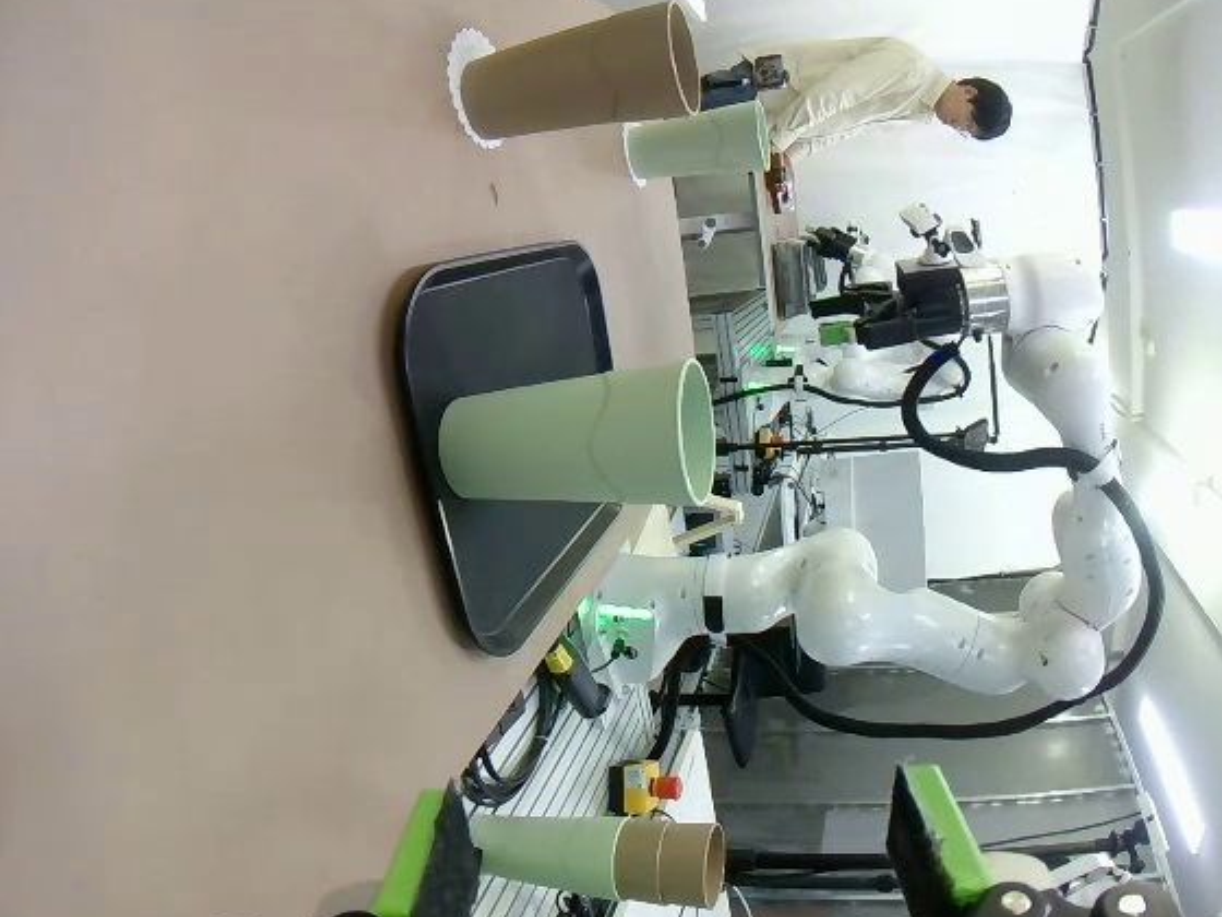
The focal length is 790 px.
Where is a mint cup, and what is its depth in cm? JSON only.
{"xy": [627, 437], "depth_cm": 41.8}
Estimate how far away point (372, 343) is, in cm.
40.9
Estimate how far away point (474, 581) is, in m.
0.528
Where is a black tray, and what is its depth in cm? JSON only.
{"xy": [492, 322], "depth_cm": 54.9}
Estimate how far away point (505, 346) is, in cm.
56.8
